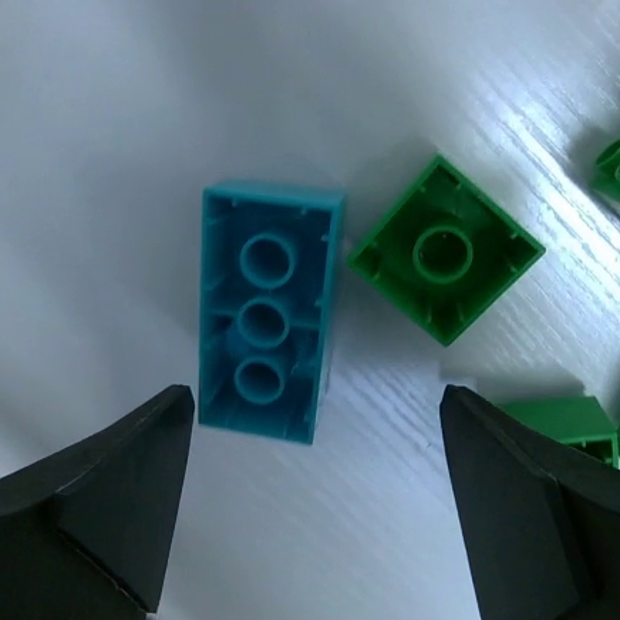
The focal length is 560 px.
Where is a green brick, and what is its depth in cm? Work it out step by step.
Position in the image: (444, 253)
Edges: (393, 208), (495, 298)
Size in pixels = sqrt((495 - 393)^2 + (298 - 208)^2) = 136 px
True size ≈ 3.0 cm
Depth = focal length * true size / size in pixels = 560 * 3.0 / 136 = 12.4 cm
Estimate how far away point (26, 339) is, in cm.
17.4
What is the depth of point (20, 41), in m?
0.14
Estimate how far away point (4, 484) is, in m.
0.08
